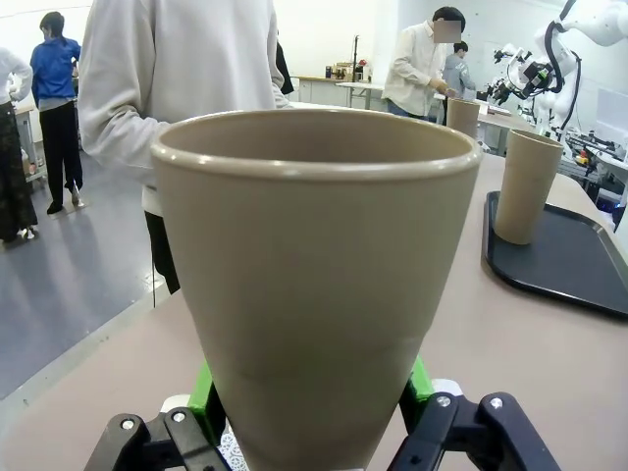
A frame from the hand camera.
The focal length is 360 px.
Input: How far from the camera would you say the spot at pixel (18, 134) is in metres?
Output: 1.801
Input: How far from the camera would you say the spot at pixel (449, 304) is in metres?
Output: 0.357
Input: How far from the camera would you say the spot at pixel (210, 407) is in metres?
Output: 0.099
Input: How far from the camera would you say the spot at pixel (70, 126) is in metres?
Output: 2.297
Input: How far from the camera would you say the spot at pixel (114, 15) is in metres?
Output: 0.391
